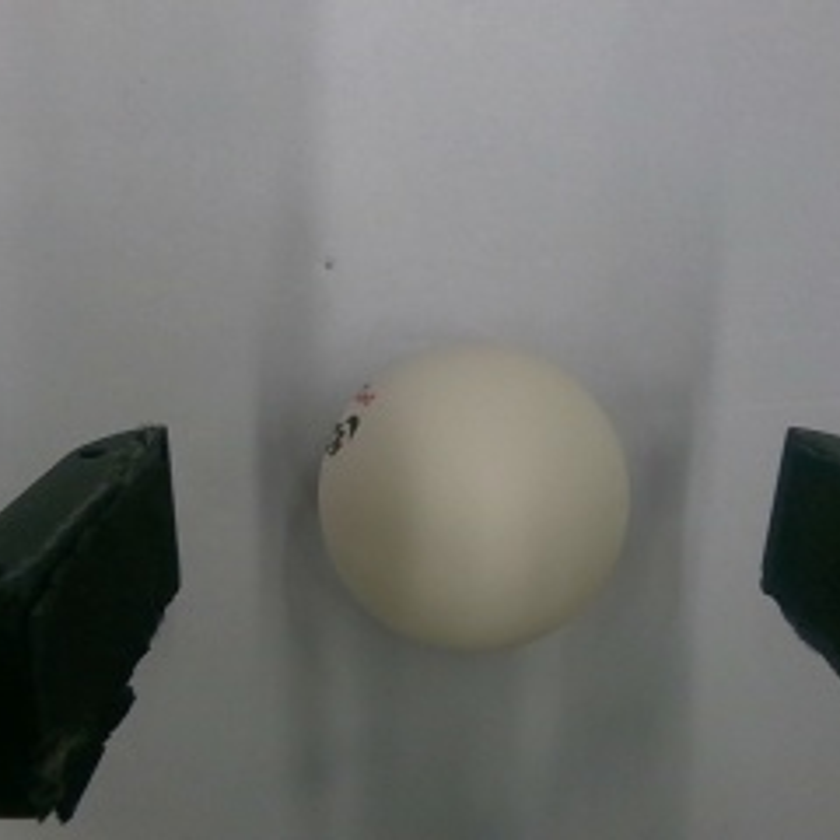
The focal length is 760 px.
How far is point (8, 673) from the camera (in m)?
0.06
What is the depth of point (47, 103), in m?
0.12
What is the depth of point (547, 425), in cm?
9.1
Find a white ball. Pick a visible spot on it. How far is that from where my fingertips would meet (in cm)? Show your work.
Where the fingertips would meet: at (470, 470), depth: about 11.4 cm
White ball: at (474, 467), depth: about 8.9 cm
Ahead = object depth - fingertip depth = 8.9 - 11.4 = -2.5 cm
Right of the fingertips: about -0.2 cm
Down from the fingertips: about -0.2 cm
Total distance = sqrt(ahead^2 + right^2 + down^2) = sqrt((-2.5)^2 + (-0.2)^2 + (-0.2)^2) = 2.5 cm
